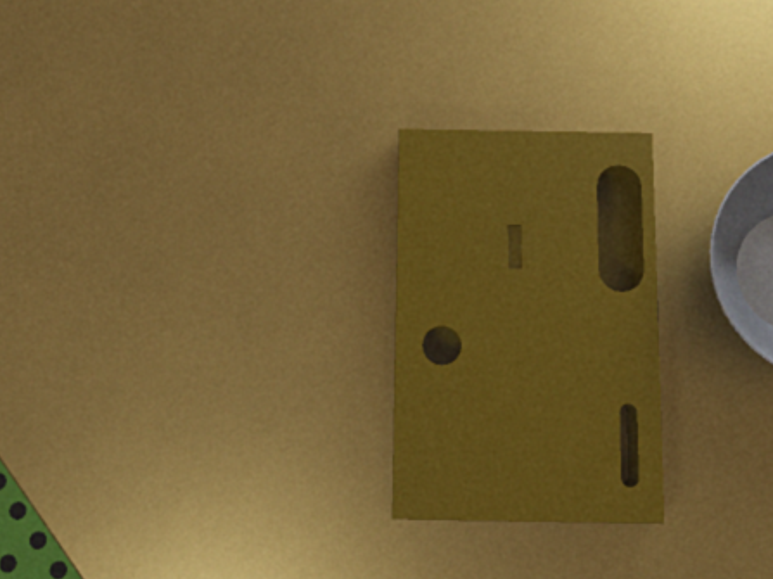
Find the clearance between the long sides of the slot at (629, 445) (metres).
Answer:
roughly 0.009 m
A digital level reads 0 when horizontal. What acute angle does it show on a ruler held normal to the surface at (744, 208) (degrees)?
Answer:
roughly 36 degrees
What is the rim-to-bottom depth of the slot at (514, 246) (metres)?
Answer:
roughly 0.004 m
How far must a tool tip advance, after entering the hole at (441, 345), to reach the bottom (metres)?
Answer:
roughly 0.017 m
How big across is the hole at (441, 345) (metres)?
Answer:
roughly 0.020 m
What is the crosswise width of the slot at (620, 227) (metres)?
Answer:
roughly 0.024 m
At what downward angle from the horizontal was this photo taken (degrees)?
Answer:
roughly 84 degrees
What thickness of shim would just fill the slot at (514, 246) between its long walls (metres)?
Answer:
roughly 0.007 m
